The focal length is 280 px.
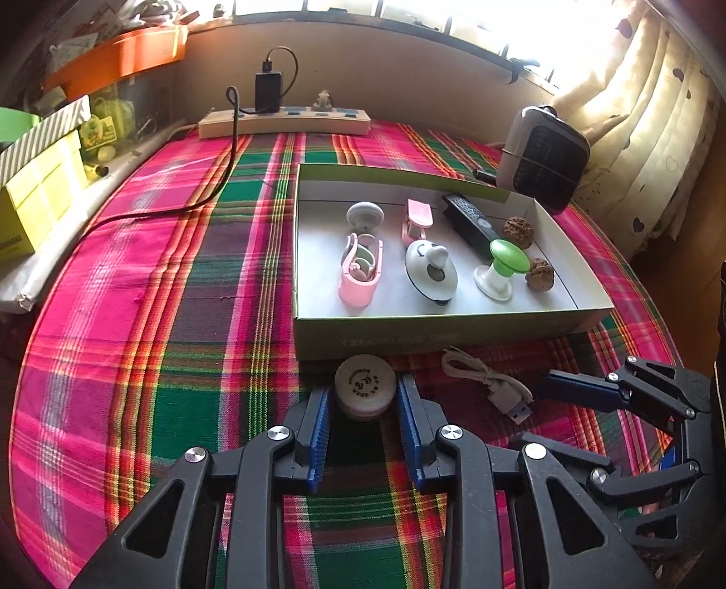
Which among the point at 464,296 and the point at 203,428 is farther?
the point at 464,296

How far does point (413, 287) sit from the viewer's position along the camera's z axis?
0.575 ft

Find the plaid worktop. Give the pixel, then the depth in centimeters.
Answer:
(136, 294), 13.7 centimeters

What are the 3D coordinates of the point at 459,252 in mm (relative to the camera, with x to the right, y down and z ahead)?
(75, -44, 207)

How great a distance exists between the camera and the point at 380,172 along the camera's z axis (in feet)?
0.672

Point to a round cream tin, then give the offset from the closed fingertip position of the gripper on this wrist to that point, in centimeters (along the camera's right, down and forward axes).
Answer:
(365, 385), offset (0.1, -0.3, -1.9)

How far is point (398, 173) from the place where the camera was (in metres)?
0.208

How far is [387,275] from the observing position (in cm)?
17.8

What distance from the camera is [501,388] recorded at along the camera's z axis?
13.0 centimetres

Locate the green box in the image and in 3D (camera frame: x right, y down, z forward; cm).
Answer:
(408, 337), at (2.1, 1.3, 12.7)

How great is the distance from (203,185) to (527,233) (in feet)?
0.990

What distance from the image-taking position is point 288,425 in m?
0.084

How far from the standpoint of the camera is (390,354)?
139mm

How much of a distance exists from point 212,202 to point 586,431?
0.336 metres

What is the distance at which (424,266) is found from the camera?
0.159 meters

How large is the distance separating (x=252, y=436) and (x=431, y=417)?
7.8 cm

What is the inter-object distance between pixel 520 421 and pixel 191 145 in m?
0.461

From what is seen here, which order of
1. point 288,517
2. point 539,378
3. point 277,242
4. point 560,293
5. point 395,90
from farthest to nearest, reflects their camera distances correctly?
point 395,90 → point 560,293 → point 277,242 → point 539,378 → point 288,517

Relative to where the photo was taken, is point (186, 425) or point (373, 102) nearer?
point (186, 425)

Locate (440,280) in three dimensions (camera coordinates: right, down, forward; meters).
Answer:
(0.046, -0.016, 0.161)
